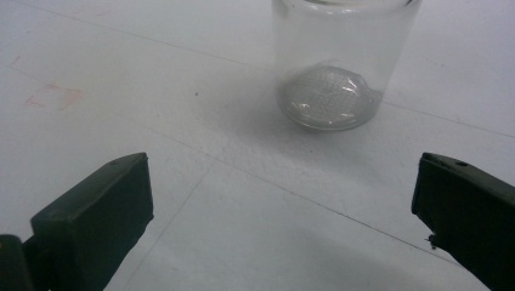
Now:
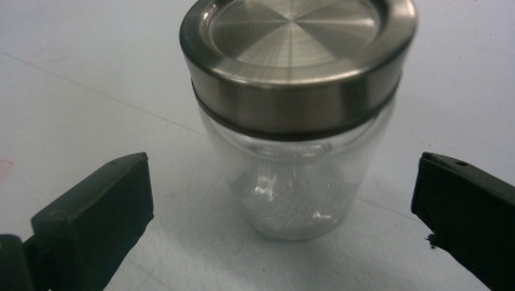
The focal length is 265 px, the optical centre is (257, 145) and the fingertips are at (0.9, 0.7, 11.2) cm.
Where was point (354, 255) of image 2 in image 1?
[384, 140]
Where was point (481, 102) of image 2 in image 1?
[486, 34]
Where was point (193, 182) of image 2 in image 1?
[243, 97]
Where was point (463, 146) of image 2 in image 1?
[471, 65]
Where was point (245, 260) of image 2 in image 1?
[295, 146]
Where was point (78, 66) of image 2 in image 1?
[121, 18]
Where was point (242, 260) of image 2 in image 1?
[292, 146]
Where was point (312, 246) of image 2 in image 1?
[350, 134]
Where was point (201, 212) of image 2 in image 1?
[253, 117]
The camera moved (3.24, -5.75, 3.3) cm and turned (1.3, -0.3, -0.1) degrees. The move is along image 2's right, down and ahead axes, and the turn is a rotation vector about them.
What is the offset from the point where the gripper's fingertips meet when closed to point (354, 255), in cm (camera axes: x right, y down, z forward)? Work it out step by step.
Same point in image 1: (384, 140)
Lens distortion: small
Without the rotation = (384, 140) rotated by (-1.3, 0.3, 0.1) degrees = (386, 146)
Parallax in y = 146 - 255 = -109 px
Pixels from centre = 146 - 145 = 1 px
Depth = (focal length * move down - pixels from centre * move ahead) / parallax = (265 * (-5.75) - 1 * 3.3) / (-109) = (-1523.75 - 3.3) / (-109) = -1527.05 / (-109) = 14.0 cm
Right of the camera = (x - centre x) * depth / focal length = (354 - 257) * 14.0 / 265 = 5.1 cm
Down from the camera = (y - centre y) * depth / focal length = (255 - 145) * 14.0 / 265 = 5.8 cm
From the fingertips = (right, down, depth) - fingertips = (5.1, 5.8, 14.0) - (0.9, 0.7, 11.2) = (4.2, 5.1, 2.8) cm
Between the fingers? no
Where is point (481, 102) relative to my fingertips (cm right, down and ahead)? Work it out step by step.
Same point in image 1: (486, 34)
Lens distortion: small
Without the rotation = (486, 34) rotated by (-1.3, 0.3, 0.1) degrees = (487, 41)
Parallax in y = 41 - 102 = -61 px
Pixels from centre = 41 - 145 = -104 px
Depth = (focal length * move down - pixels from centre * move ahead) / parallax = (265 * (-5.75) - (-104) * 3.3) / (-61) = (-1523.75 - (-343.2)) / (-61) = -1180.55 / (-61) = 19.4 cm
Right of the camera ≈ 16.6 cm
Down from the camera ≈ -3.2 cm
From the fingertips = (right, down, depth) - fingertips = (16.6, -3.2, 19.4) - (0.9, 0.7, 11.2) = (15.7, -3.9, 8.2) cm
Between the fingers? no
